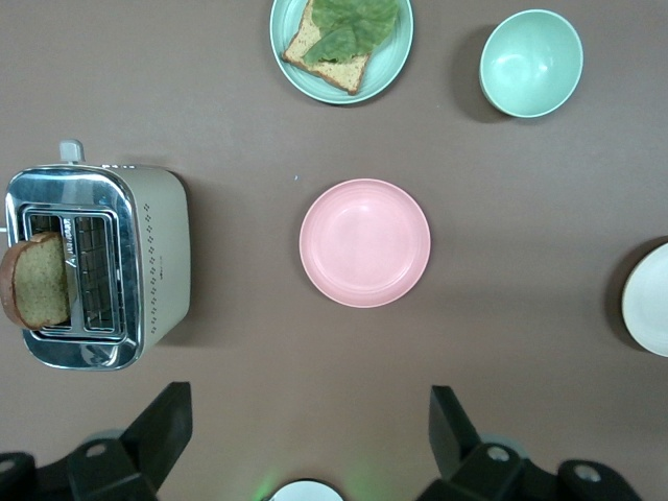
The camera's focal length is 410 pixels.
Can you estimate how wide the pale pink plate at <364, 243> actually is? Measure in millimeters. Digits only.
201
